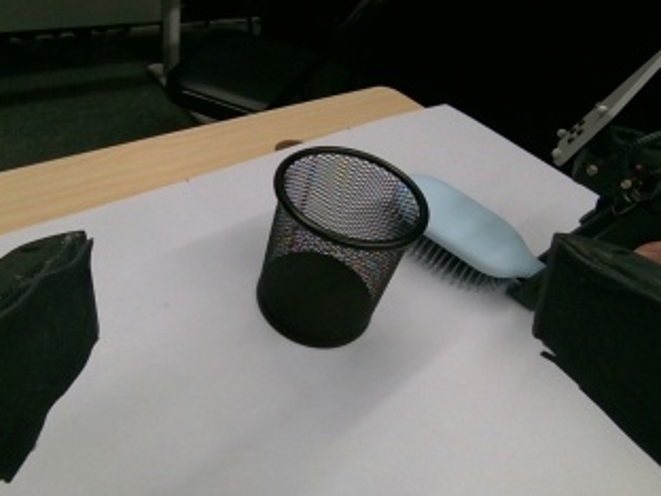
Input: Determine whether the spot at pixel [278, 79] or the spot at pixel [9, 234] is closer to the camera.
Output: The spot at pixel [9, 234].
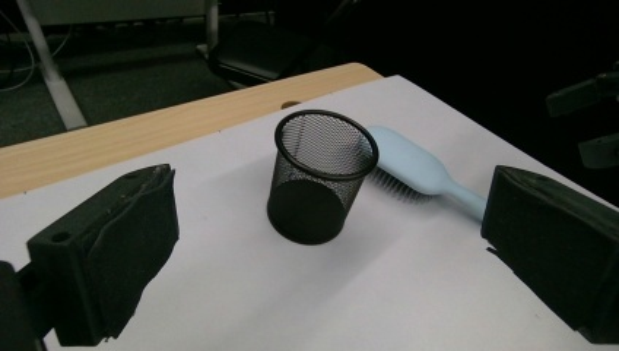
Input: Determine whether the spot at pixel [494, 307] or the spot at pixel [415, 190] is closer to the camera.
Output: The spot at pixel [494, 307].
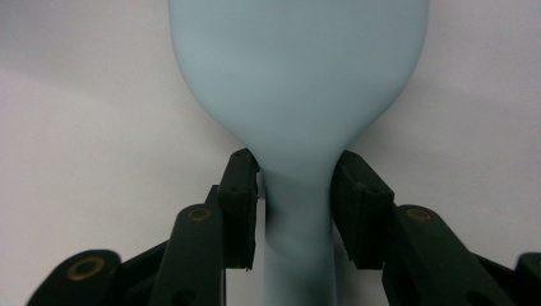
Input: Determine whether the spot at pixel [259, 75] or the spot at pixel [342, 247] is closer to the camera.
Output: The spot at pixel [259, 75].
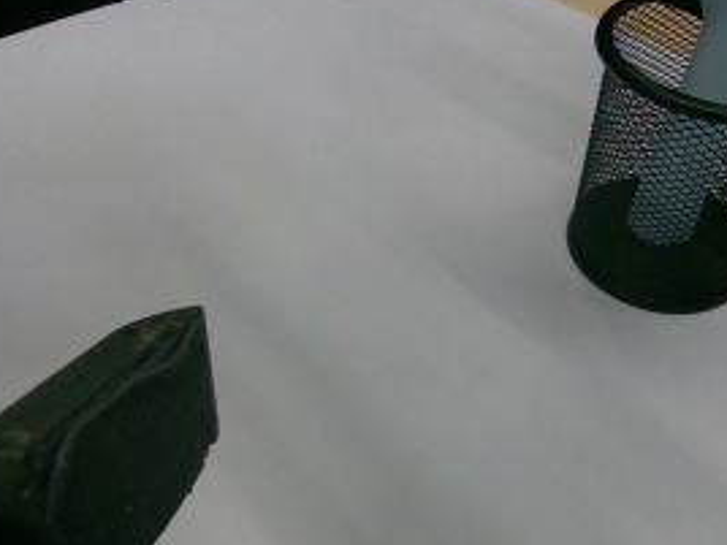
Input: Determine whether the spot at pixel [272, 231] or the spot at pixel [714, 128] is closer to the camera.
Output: The spot at pixel [714, 128].
